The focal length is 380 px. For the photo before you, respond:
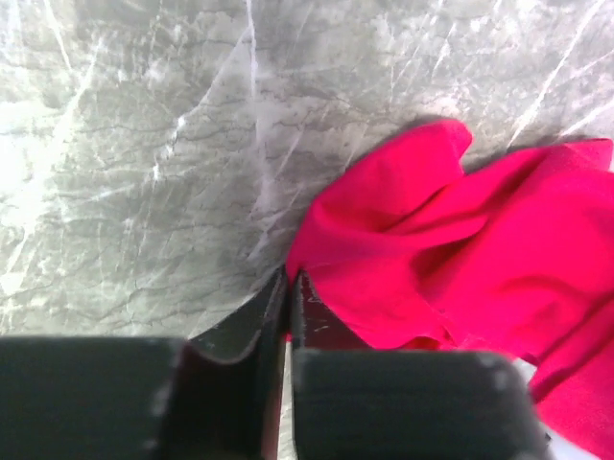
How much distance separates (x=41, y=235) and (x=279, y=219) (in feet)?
0.239

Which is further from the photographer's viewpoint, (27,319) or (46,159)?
(27,319)

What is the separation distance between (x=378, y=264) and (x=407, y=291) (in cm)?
2.2

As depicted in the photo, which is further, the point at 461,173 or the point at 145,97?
the point at 461,173

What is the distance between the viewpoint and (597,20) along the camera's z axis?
0.151 metres

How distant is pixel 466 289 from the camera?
15.6cm

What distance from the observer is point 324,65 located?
0.114 meters

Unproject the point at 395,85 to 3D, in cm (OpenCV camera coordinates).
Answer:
(3.1, -5.0, 12.8)

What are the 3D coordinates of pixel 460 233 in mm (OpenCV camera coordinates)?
(62, 0, 150)

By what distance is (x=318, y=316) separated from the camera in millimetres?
95

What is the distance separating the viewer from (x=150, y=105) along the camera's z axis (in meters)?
0.099

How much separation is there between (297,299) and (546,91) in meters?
0.143

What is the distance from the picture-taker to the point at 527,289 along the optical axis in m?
0.158

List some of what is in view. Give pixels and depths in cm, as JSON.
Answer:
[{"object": "cloth", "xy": [384, 278], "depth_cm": 15.9}]

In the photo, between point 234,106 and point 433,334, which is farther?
point 433,334

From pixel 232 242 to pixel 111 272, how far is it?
0.040 m

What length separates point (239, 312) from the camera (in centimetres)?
9.7

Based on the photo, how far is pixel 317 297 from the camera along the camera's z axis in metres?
0.111
